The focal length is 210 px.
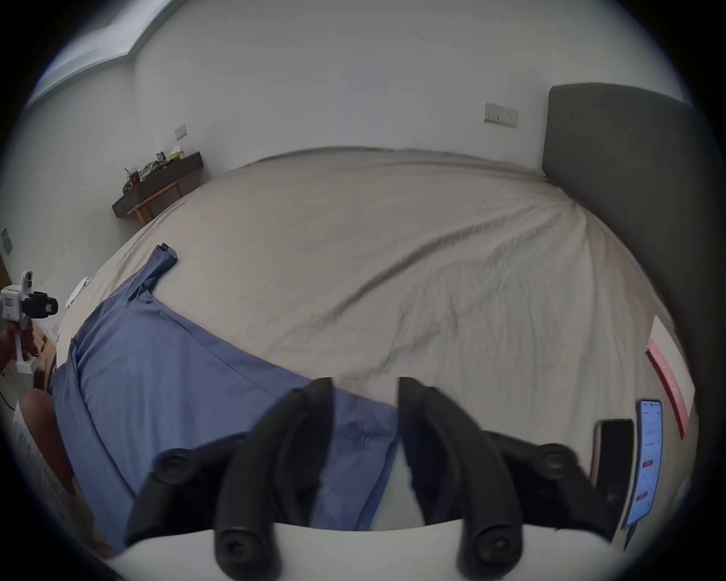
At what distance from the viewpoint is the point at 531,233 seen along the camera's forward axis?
29.4 centimetres

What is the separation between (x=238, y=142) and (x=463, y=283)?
158.7 centimetres

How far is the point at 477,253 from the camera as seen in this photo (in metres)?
0.259

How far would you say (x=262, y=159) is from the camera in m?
1.122

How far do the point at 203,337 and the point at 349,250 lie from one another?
21.0cm

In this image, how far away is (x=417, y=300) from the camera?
0.693 ft

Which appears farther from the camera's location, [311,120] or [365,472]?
[311,120]

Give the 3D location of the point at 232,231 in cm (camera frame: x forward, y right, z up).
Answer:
(38.1, -26.8, 12.2)

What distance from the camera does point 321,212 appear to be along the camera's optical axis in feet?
1.268

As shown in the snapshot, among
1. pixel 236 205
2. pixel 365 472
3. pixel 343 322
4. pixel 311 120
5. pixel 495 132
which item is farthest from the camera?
pixel 311 120

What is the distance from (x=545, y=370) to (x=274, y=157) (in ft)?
4.916

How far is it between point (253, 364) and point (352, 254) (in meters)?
0.176

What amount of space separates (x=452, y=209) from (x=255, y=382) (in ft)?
1.314

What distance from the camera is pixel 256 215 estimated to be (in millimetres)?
424

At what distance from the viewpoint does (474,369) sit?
5.99 inches

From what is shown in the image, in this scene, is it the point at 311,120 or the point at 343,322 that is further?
the point at 311,120

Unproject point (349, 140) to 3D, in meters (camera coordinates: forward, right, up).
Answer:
(0.959, -0.070, 0.796)

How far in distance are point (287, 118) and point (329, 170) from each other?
2.301 ft

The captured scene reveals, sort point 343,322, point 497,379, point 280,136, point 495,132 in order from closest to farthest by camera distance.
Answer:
point 497,379
point 343,322
point 495,132
point 280,136

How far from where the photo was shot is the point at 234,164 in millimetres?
1174

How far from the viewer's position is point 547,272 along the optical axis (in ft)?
0.735

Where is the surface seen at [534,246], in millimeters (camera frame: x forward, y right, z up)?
(267, 273, 70)

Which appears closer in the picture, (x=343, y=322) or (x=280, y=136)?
(x=343, y=322)
